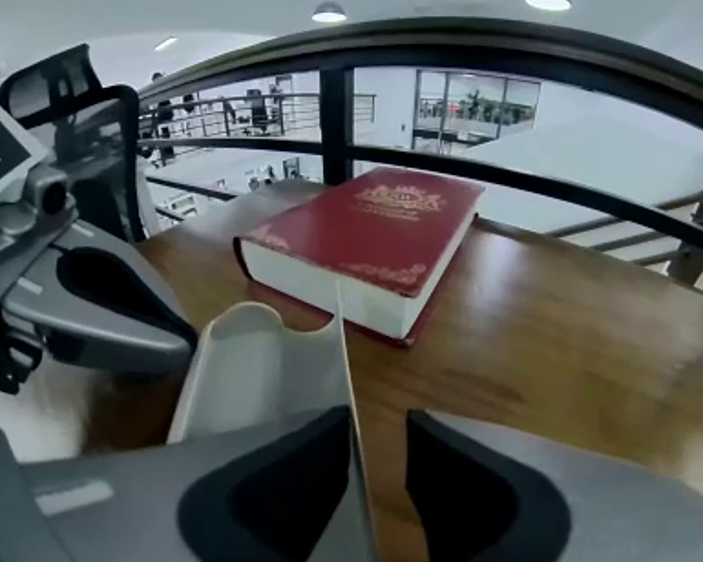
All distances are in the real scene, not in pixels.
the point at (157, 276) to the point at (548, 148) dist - 200.5 centimeters
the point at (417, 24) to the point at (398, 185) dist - 27.9 centimeters
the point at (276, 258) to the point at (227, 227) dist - 19.6 centimeters
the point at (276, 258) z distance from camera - 22.3 centimeters
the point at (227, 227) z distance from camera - 37.3 centimeters
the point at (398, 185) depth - 34.4 centimeters
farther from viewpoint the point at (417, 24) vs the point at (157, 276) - the point at (417, 24)
